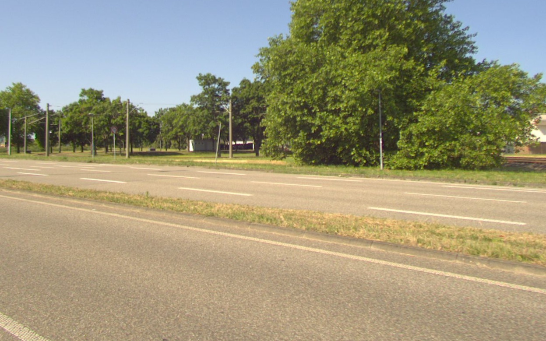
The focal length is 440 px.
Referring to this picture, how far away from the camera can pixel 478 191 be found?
15.6 m

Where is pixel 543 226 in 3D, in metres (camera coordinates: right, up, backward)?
(4.98, -0.98, -8.96)

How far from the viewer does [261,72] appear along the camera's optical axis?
31.3m

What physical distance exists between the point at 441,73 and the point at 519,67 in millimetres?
4639

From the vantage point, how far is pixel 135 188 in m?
15.1

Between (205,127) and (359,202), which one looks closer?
(359,202)

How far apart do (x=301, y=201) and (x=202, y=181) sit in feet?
25.0

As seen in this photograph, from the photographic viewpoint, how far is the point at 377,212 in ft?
34.3

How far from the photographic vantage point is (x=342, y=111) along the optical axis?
83.2 ft

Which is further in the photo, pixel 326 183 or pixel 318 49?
pixel 318 49

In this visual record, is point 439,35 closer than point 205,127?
Yes

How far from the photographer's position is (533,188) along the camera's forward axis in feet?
56.9

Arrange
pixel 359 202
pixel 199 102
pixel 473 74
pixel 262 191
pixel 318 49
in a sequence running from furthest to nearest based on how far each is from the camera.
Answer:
pixel 199 102 → pixel 473 74 → pixel 318 49 → pixel 262 191 → pixel 359 202

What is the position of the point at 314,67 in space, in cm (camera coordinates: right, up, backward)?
(263, 644, -2811)

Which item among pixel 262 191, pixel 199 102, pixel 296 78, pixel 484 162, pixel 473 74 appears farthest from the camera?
pixel 199 102

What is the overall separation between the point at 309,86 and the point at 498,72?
11.9 meters

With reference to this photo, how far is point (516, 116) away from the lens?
3056cm

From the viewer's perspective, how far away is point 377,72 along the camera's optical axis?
2661cm

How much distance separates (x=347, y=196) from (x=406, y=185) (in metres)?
5.41

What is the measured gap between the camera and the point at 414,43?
104 ft

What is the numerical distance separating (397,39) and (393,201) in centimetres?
2108

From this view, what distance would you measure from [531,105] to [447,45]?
20.5ft

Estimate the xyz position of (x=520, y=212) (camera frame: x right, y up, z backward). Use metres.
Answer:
(5.56, -0.89, -10.83)
